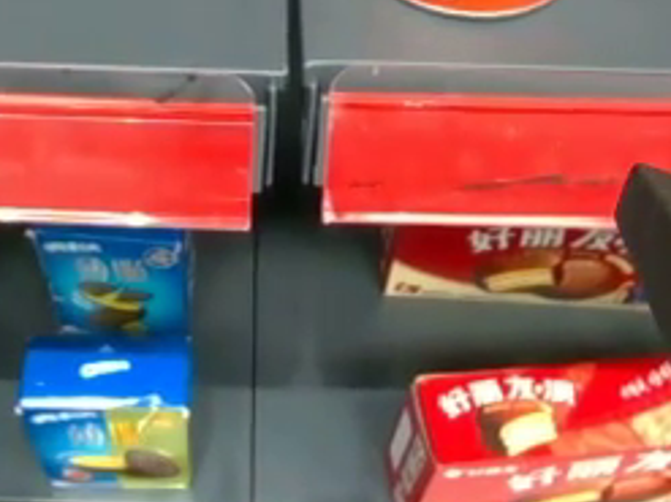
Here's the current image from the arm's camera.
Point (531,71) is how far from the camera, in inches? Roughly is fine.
10
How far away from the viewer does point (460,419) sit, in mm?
508
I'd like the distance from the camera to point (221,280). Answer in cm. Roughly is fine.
65
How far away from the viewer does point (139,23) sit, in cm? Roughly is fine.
26
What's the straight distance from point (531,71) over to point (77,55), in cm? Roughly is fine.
13
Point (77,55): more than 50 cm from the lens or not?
nope
